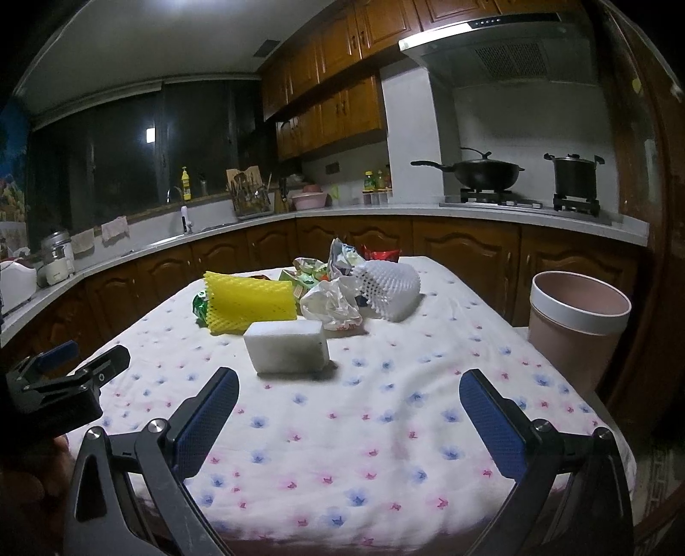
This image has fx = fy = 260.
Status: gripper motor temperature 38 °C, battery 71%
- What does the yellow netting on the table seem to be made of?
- It seems to be made of soft plastic foam mesh.
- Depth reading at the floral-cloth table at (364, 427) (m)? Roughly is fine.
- 0.19 meters
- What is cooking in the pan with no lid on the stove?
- The pan has a lid on; its contents aren't visible
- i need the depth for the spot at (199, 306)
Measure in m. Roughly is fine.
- 0.39 meters
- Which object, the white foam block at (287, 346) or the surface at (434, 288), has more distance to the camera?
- The surface at (434, 288)
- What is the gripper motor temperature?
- 38 °C
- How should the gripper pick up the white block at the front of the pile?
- Gently, by two opposite sides
